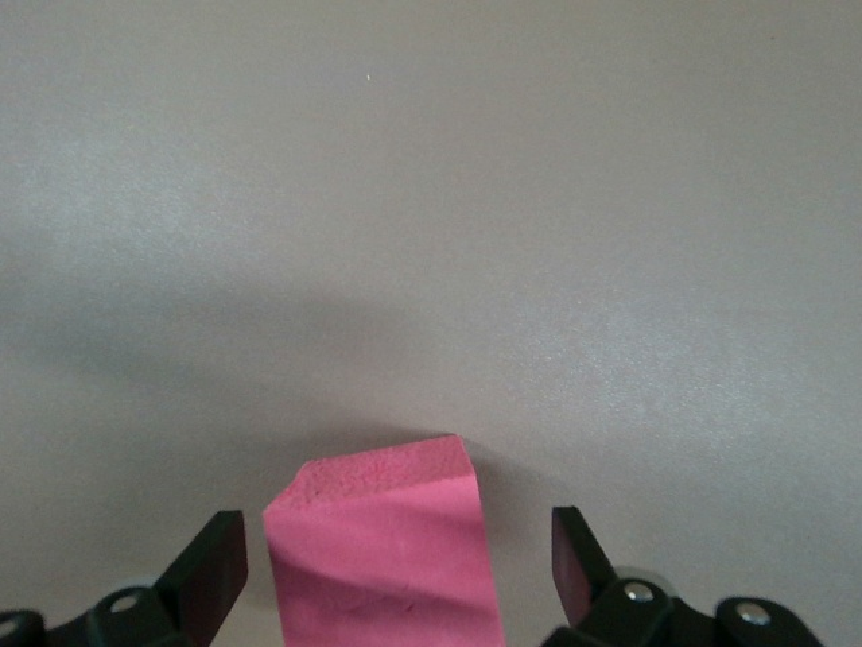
Laterally, the hot-pink block at (375, 533) lies away from the gripper tips by 0.5 centimeters to the left.
Along the camera's viewing axis, the hot-pink block at (375, 533) is 13.9 centimeters out.
